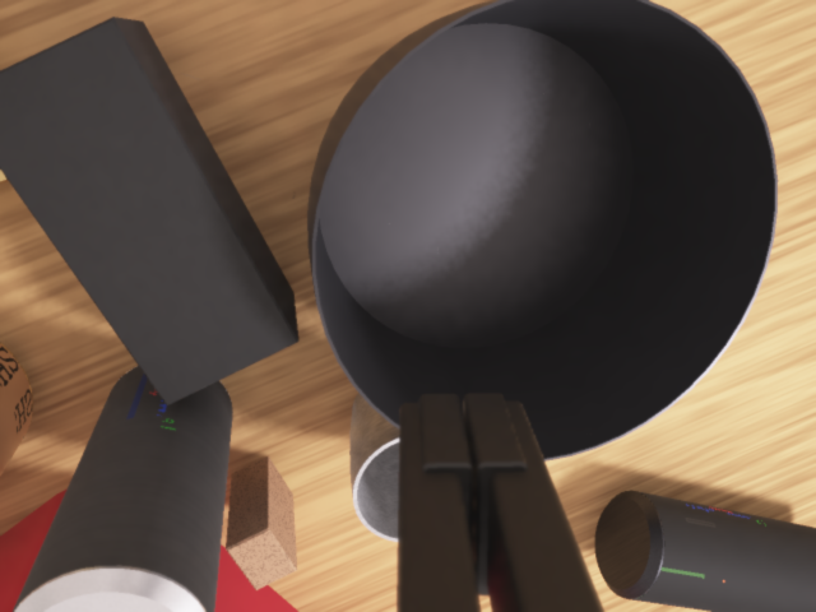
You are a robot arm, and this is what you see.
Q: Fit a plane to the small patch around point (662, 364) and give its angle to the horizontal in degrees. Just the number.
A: 89
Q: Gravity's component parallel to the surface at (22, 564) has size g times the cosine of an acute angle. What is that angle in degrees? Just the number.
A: 0
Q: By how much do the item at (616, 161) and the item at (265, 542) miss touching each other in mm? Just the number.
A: 77
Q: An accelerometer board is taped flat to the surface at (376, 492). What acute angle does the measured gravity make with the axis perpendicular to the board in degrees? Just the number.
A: 84
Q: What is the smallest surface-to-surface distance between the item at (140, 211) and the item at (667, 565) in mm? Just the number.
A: 200
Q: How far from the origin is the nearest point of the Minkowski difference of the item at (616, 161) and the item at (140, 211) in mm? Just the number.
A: 13
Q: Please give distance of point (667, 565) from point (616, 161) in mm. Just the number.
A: 191
